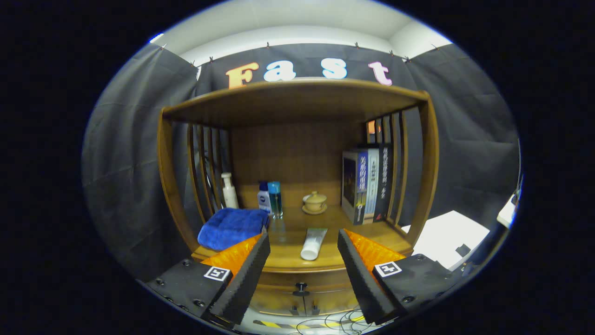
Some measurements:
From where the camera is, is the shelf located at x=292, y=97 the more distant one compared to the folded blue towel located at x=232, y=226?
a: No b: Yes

a

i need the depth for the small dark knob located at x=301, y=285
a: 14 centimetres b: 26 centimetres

b

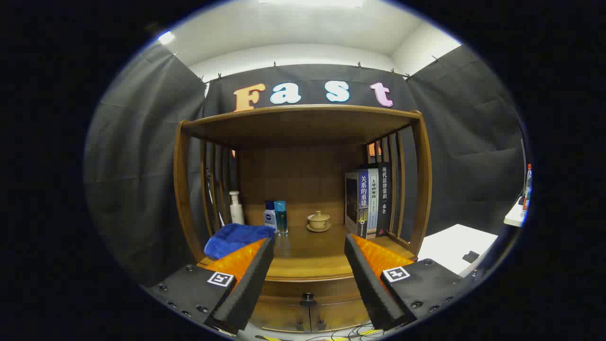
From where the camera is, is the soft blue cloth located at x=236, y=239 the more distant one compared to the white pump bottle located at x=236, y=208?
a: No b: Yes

a

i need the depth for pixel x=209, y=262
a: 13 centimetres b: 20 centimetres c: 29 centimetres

c

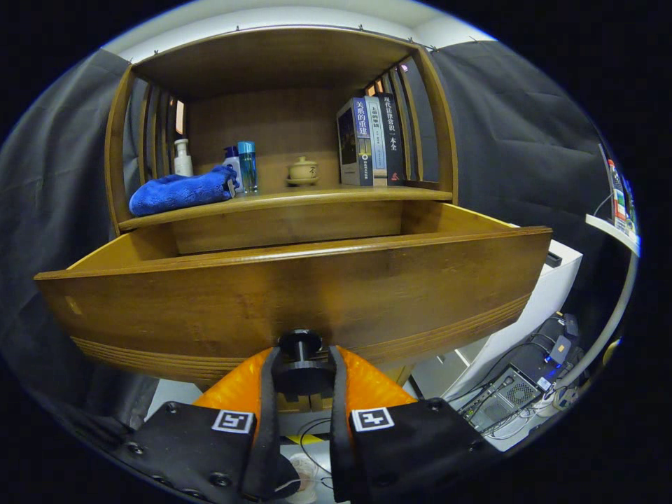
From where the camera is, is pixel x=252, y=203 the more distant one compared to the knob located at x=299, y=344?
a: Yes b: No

a

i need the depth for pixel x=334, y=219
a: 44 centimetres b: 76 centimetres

a

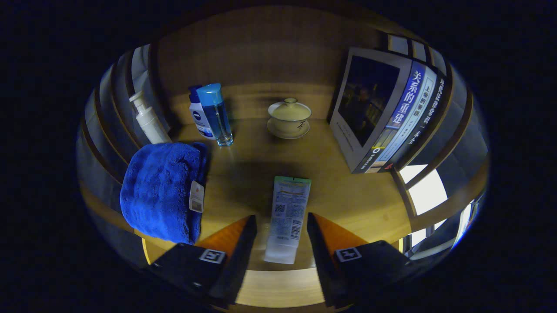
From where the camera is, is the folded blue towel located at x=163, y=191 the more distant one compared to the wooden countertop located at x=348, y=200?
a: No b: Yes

a

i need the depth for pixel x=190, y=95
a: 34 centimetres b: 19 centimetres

b

